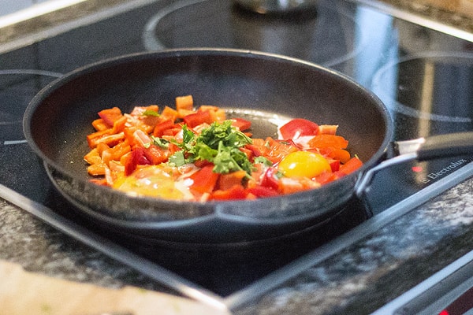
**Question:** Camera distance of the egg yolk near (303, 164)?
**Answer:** Approximately 77 cm.

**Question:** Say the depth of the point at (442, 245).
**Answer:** Approximately 73 cm.

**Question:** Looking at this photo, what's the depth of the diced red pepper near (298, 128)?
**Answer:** Approximately 86 cm.

